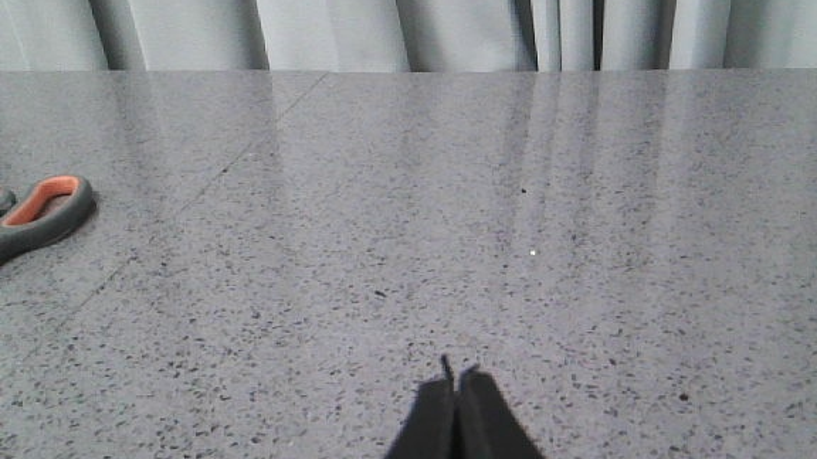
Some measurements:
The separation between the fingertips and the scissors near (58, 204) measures 34.6 cm.
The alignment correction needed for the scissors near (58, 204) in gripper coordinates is 21.4 cm left and 4.5 cm down.
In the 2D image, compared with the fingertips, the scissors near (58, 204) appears higher.
